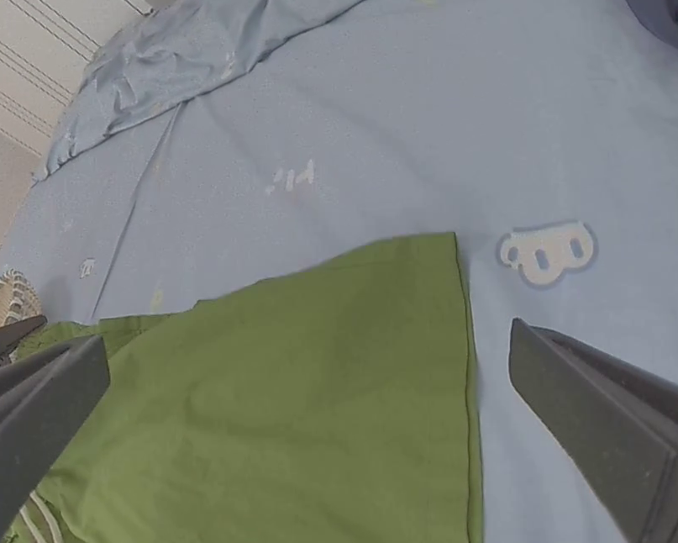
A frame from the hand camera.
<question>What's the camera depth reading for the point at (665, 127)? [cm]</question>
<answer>Roughly 20.0 cm</answer>
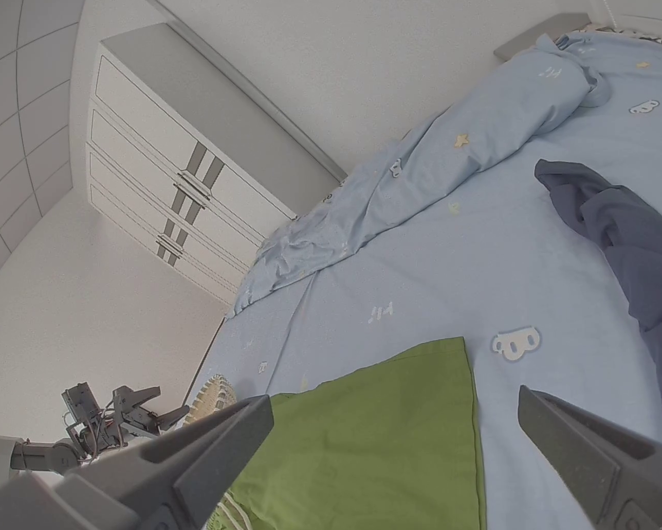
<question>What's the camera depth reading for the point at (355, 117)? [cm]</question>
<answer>Roughly 141.2 cm</answer>
